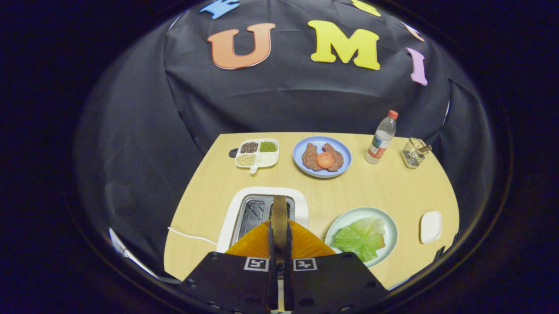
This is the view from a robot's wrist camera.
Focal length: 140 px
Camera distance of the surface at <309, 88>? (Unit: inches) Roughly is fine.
Close to 22in.

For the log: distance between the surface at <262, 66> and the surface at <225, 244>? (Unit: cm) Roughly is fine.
Looks like 70cm.

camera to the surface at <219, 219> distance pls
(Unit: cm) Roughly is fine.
31cm, roughly.

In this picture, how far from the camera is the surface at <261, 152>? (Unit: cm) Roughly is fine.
49cm from the camera.

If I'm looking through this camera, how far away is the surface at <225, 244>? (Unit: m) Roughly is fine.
I'd say 0.14m.

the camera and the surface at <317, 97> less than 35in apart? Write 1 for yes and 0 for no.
1

